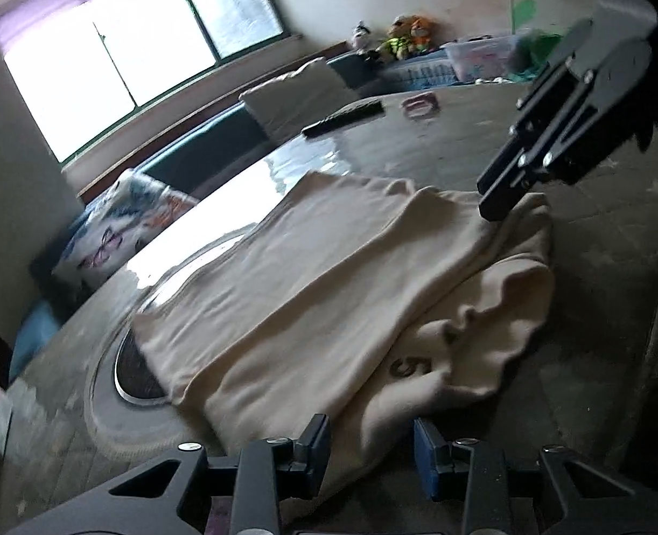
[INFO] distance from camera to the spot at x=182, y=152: 6.1 ft
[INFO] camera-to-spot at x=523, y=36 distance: 5.1 ft
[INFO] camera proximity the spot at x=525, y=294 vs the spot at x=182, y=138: The spot at x=525, y=294
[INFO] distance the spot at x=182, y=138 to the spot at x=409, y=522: 7.1 ft
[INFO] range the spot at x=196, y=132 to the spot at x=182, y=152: 0.5 ft
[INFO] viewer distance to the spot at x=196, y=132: 6.3 ft
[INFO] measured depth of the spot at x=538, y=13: 4.9 ft
